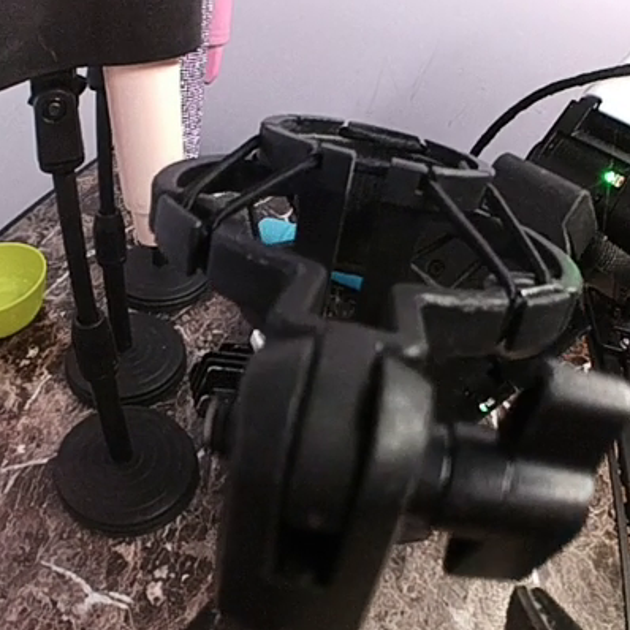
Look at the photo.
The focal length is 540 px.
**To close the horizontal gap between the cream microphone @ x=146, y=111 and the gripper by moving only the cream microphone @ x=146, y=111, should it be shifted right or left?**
Right.

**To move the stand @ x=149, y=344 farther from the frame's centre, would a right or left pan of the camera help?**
Right.

